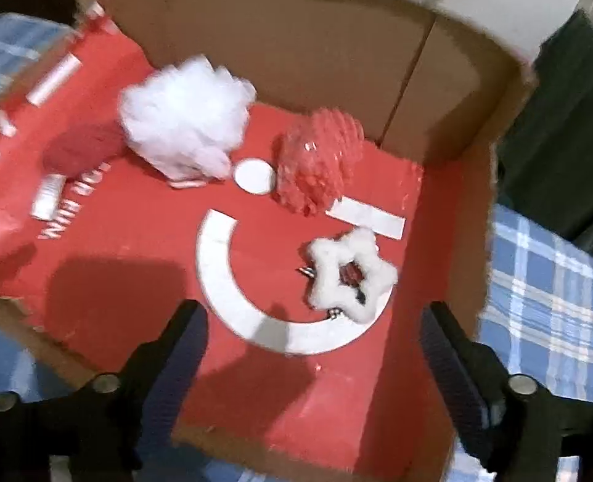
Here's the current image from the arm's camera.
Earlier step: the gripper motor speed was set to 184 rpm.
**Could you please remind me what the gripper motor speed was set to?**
The gripper motor speed was set to 184 rpm.

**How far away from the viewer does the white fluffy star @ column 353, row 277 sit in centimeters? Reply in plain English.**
The white fluffy star @ column 353, row 277 has a depth from the camera of 25.4 cm.

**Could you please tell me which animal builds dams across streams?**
Beavers build dams across streams.

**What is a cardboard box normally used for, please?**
Storing or carrying things

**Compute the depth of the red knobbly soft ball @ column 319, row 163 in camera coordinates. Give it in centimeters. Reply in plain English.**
The camera is separated from the red knobbly soft ball @ column 319, row 163 by 24.8 cm.

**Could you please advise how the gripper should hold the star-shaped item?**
Gently, with a light squeeze

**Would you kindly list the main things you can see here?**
Box, white puff, red soft items, white star, checked cloth, gripper fingers

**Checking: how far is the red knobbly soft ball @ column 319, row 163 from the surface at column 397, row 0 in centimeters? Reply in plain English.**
From the red knobbly soft ball @ column 319, row 163 to the surface at column 397, row 0 it is 12.4 cm.

